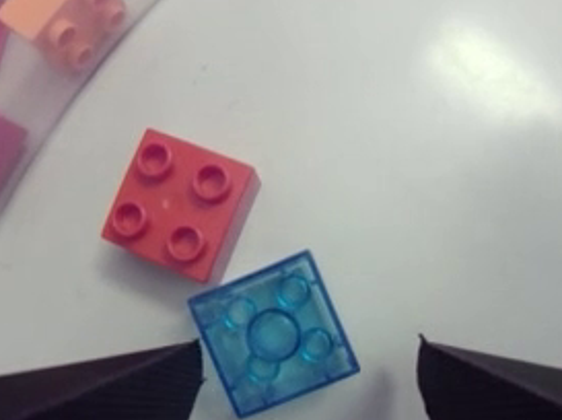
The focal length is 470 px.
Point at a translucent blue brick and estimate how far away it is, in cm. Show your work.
Location: (266, 318)
Edge pixels: (212, 361), (333, 310)
Size in the image = √((333 − 212)² + (361 − 310)²) = 131 px
True size ≈ 3.2 cm
Depth = focal length × true size / size in the image = 470 × 3.2 / 131 = 11.5 cm
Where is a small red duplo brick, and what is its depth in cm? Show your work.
Location: (188, 190)
Edge pixels: (157, 262), (205, 148)
Size in the image = √((205 − 157)² + (262 − 148)²) = 124 px
True size ≈ 3.1 cm
Depth = focal length × true size / size in the image = 470 × 3.1 / 124 = 11.8 cm
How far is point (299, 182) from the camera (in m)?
0.13
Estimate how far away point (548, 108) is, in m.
0.14
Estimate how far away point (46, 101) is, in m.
0.14
